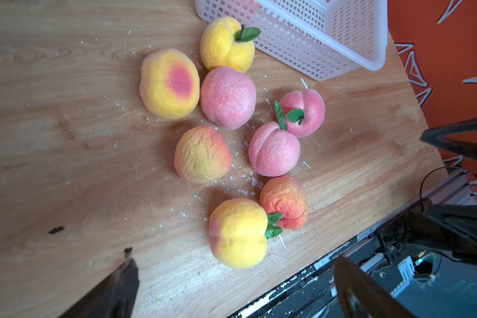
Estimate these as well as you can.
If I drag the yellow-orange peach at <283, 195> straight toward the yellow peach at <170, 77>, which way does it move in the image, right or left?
left
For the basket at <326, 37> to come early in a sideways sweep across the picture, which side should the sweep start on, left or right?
right
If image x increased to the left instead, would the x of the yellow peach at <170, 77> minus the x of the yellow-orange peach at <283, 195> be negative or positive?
positive
